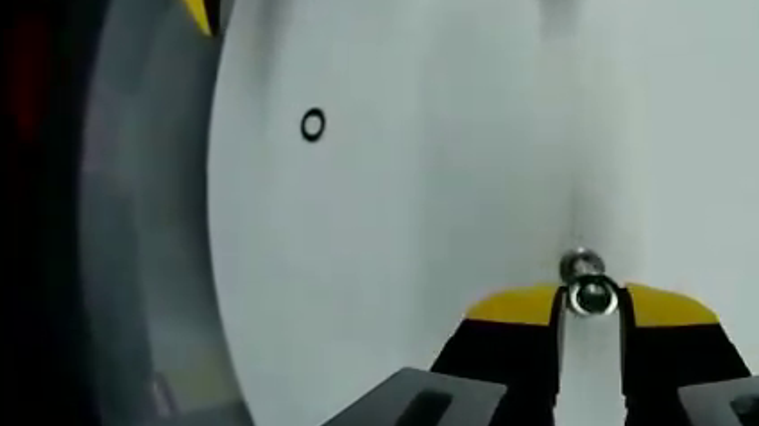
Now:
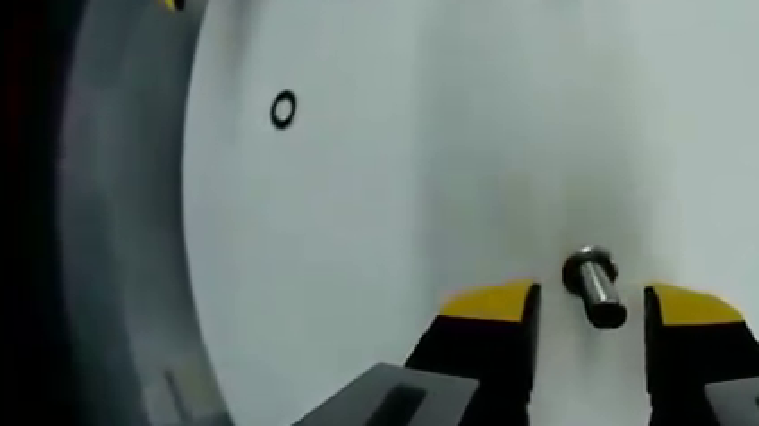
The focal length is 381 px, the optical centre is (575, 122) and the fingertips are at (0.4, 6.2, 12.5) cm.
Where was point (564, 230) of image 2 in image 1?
[561, 238]
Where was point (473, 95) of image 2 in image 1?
[482, 121]
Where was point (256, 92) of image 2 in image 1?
[284, 107]
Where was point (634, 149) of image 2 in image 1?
[619, 171]
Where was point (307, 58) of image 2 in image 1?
[330, 78]
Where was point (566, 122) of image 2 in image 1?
[562, 147]
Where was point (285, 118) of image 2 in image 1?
[314, 133]
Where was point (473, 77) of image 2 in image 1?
[482, 105]
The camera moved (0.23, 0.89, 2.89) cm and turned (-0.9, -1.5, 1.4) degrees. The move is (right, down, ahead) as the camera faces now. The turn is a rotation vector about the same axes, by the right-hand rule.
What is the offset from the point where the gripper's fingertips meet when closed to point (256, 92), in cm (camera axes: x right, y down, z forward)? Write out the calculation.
Same point in image 1: (284, 107)
Lens distortion: too large to triangulate
Estimated depth ≈ 14.6 cm
Right of the camera ≈ -16.6 cm
Down from the camera ≈ -1.6 cm
Offset = (right, down, depth) - fingertips = (-16.6, -1.6, 14.6) - (0.4, 6.2, 12.5) = (-17.0, -7.8, 2.1) cm
Between the fingers? no
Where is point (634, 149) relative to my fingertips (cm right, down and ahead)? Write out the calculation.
Same point in image 1: (619, 171)
Lens distortion: small
Corrected for the turn = (619, 171) rotated by (0.9, 1.5, -1.4) degrees = (630, 164)
Parallax in y = 164 - 149 = 15 px
Pixels from centre = 164 - 122 = 42 px
Depth = (focal length * move down - pixels from centre * move ahead) / parallax = (381 * 0.89 - 42 * 2.89) / 15 = (339.09 - 121.38) / 15 = 217.71 / 15 = 14.5 cm
Right of the camera = (x - centre x) * depth / focal length = (634 - 575) * 14.5 / 381 = 2.2 cm
Down from the camera = (y - centre y) * depth / focal length = (149 - 122) * 14.5 / 381 = 1.0 cm
Offset = (right, down, depth) - fingertips = (2.2, 1.0, 14.5) - (0.4, 6.2, 12.5) = (1.8, -5.2, 2.0) cm
Between the fingers? no
